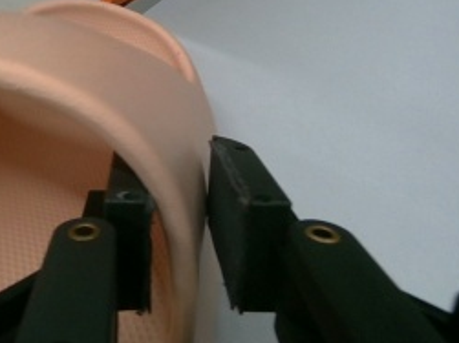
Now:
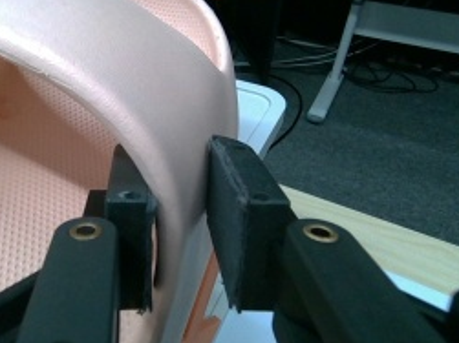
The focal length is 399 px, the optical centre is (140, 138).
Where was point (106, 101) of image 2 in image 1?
moved
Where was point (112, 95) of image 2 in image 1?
moved
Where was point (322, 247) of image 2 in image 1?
on the gripper
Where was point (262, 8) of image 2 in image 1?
out of view
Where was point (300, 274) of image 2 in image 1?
on the gripper
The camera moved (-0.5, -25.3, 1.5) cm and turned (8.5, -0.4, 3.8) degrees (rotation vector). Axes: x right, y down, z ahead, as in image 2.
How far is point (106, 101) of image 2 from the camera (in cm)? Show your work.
Same point in image 1: it moved, so can't triangulate
Depth ≈ 8.1 cm
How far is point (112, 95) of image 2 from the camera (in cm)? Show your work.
Same point in image 1: it moved, so can't triangulate
Depth ≈ 8.1 cm
